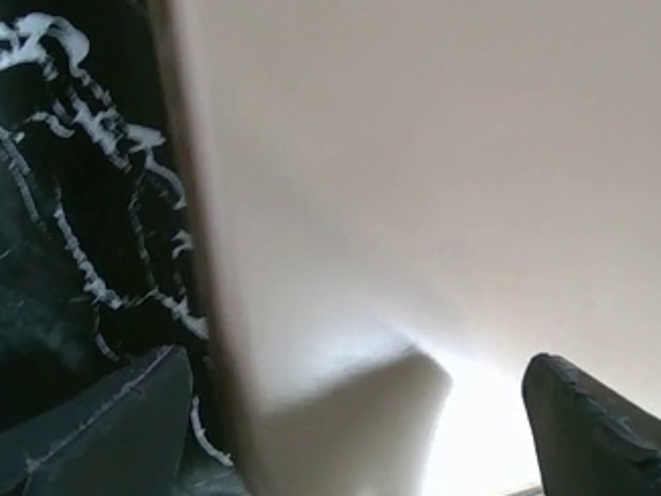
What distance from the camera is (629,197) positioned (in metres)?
0.195

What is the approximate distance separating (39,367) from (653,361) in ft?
0.473

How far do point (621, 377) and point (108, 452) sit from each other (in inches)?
4.89

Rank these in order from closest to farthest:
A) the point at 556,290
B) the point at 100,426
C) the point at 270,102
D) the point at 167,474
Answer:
the point at 100,426 < the point at 167,474 < the point at 270,102 < the point at 556,290

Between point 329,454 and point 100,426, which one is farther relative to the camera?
point 329,454

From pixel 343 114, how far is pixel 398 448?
0.228ft

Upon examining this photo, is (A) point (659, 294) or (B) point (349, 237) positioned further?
(A) point (659, 294)

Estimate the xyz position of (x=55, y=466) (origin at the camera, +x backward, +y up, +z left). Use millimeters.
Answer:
(-89, -25, 31)

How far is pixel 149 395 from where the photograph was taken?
4.93 inches

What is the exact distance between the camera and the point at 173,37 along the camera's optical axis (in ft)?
0.517

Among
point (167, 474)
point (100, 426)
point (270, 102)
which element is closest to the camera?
point (100, 426)

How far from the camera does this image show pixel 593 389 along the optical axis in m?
0.120

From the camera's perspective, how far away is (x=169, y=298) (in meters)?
0.204

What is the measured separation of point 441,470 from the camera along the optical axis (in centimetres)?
15.9

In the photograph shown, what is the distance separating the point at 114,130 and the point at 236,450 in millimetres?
96

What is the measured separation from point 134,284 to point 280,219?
6.0 cm

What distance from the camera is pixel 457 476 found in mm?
160

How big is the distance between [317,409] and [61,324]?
7.1cm

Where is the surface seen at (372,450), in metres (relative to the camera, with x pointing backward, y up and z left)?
(-0.154, -0.040, -0.008)

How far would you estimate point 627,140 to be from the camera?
198 millimetres

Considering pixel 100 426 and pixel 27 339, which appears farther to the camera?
pixel 27 339

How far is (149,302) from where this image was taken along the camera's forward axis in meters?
0.201

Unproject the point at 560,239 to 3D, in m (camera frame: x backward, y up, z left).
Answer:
(-0.183, 0.002, -0.054)
